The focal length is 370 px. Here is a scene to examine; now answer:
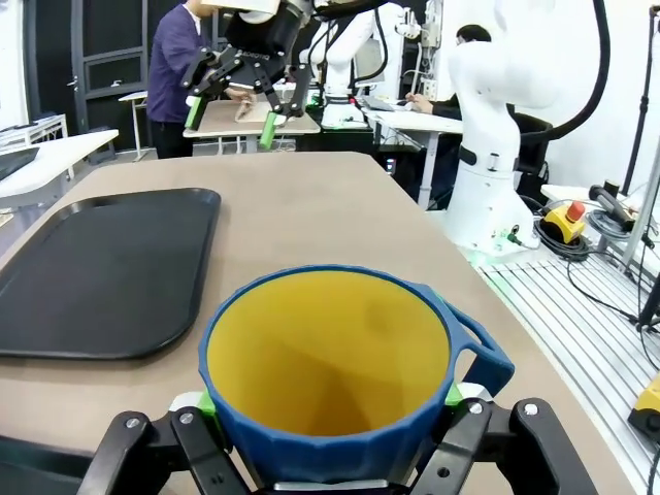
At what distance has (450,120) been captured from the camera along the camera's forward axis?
1954 millimetres

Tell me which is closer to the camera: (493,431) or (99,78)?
(493,431)

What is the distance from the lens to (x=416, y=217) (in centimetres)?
49.4

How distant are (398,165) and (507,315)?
8.175ft

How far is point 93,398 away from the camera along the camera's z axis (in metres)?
0.21

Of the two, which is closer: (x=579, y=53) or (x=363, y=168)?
(x=363, y=168)

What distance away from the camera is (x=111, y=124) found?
13.119ft

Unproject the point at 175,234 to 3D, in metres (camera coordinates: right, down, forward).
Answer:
(-0.183, -0.024, 0.423)

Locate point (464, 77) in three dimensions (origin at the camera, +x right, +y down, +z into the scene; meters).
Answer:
(0.247, -0.321, 0.598)

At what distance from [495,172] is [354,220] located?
326 millimetres

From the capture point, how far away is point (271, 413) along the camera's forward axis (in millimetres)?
142

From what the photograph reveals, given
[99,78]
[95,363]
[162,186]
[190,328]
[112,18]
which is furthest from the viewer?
[99,78]

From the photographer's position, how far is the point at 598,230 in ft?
2.50

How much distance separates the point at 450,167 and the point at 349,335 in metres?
2.25

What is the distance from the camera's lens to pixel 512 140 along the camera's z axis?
0.60 meters

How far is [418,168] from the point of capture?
250.5 cm

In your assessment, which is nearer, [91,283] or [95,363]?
[95,363]

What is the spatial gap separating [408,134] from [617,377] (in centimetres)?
189.9

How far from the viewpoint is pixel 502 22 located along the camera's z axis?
0.51m

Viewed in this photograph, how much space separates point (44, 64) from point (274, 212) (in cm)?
528.4

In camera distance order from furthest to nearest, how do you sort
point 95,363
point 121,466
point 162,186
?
point 162,186, point 95,363, point 121,466

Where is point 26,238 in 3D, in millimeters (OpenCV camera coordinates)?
(-433, -22, 410)

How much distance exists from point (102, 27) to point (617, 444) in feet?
17.48
